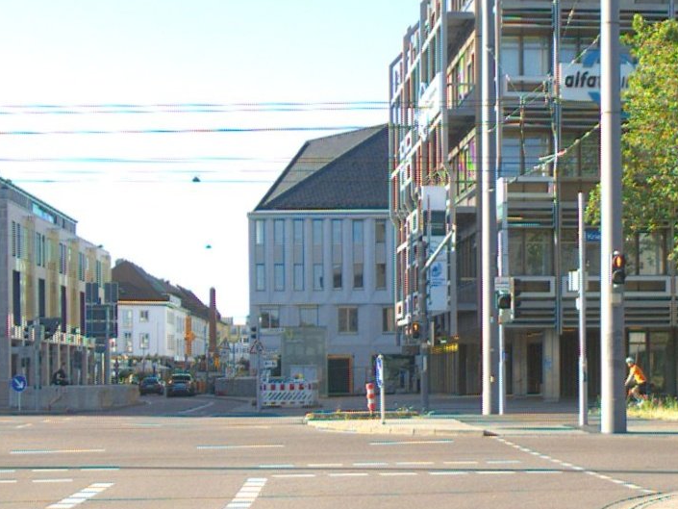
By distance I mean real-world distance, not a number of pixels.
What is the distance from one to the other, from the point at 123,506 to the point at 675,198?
156 ft

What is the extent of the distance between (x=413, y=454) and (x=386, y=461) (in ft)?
5.41

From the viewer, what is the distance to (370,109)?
114ft

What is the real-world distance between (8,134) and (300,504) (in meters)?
22.5

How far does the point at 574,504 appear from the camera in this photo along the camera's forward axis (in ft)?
53.0

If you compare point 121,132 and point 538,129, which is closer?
point 121,132

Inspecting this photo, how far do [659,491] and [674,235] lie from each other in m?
49.5

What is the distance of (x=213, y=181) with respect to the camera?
37462 millimetres

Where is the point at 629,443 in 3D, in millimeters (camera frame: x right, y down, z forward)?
(4946, 3047, 26112)

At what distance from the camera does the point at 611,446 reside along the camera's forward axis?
987 inches

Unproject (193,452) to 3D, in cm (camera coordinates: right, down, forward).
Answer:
(-234, 304, 2498)

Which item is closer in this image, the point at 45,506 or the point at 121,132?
the point at 45,506

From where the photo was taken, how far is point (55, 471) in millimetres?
21482

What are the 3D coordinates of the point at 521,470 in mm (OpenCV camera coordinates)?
(2521, 2830, 21250)

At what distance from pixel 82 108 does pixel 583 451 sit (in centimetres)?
1479

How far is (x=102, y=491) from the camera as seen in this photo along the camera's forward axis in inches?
724

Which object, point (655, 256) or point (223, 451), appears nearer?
point (223, 451)

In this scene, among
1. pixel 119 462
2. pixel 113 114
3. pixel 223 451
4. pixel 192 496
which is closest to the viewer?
pixel 192 496

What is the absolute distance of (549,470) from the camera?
21.0m

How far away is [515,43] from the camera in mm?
67624

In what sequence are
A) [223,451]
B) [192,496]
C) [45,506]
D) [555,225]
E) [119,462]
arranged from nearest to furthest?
[45,506], [192,496], [119,462], [223,451], [555,225]

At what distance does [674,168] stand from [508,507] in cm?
4808

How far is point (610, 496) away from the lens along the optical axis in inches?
680
